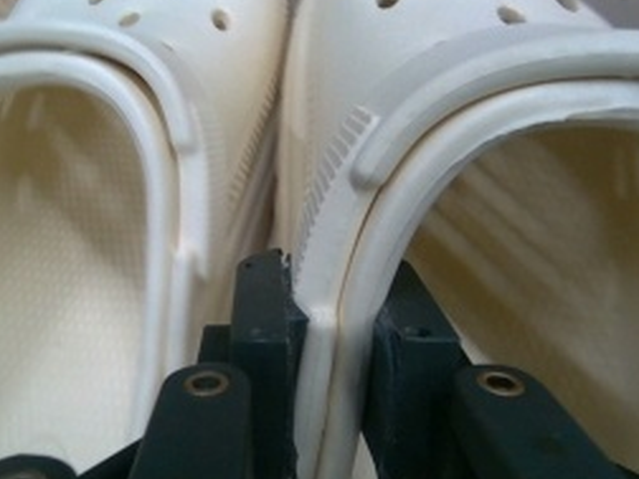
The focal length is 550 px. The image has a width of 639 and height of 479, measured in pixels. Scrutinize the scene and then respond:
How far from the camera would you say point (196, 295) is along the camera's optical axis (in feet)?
0.310

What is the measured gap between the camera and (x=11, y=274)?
18.1cm

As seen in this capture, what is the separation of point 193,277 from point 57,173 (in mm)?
112

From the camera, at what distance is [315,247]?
0.281 ft

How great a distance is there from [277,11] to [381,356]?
13.4cm

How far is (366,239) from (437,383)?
23 millimetres

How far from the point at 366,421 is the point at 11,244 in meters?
0.150

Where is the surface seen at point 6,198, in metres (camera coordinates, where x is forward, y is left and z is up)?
(0.179, 0.106, 0.014)

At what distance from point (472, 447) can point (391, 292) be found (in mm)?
29

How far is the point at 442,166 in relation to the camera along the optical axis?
3.22 inches

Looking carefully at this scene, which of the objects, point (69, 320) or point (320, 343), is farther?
point (69, 320)

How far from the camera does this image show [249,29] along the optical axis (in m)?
0.165

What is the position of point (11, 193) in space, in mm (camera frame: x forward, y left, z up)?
(181, 106, 16)

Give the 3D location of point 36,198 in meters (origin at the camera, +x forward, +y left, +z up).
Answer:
(0.188, 0.100, 0.014)

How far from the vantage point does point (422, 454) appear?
79 mm

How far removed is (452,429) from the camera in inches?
2.89

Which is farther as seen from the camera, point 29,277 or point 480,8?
point 29,277

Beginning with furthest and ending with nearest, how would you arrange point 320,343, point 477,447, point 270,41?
point 270,41 > point 320,343 > point 477,447

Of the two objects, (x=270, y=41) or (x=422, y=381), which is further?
(x=270, y=41)

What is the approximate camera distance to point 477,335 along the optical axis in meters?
0.175

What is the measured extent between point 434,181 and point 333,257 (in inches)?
0.73

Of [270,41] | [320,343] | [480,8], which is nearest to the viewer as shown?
[320,343]

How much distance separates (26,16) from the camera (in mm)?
166
